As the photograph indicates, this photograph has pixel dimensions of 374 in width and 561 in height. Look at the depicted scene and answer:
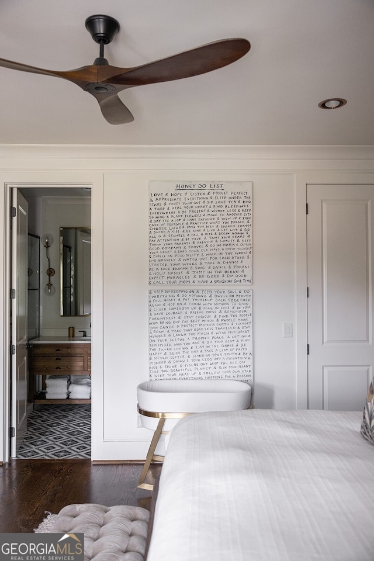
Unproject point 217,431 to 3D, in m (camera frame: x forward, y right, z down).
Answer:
(1.76, 0.13, 0.63)

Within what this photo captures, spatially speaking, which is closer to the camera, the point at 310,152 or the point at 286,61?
the point at 286,61

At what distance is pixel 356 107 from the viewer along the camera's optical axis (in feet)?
8.55

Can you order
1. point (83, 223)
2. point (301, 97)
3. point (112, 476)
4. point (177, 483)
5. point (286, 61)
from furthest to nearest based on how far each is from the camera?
point (83, 223)
point (112, 476)
point (301, 97)
point (286, 61)
point (177, 483)

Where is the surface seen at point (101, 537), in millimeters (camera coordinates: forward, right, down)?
(1653, -336, 1014)

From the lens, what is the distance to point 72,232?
523cm

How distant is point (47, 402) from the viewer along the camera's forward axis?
477cm

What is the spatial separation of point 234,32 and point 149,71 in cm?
50

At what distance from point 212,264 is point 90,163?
1.28 meters

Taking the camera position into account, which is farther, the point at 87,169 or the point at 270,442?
the point at 87,169

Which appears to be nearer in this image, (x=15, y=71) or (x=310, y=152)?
(x=15, y=71)

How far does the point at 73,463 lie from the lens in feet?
10.9

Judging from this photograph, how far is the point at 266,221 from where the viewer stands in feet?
11.2

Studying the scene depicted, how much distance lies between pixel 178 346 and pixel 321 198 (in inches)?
65.9

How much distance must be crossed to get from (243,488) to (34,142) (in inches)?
116

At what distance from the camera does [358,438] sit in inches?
66.5

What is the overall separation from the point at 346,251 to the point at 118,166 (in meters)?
1.98

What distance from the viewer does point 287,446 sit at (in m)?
1.59

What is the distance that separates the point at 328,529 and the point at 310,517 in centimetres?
6

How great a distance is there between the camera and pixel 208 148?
11.0 ft

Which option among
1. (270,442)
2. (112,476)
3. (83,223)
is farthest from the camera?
(83,223)

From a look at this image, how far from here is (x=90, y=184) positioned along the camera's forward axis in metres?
3.41

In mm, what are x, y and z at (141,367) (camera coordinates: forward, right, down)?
(3369, -369, 698)
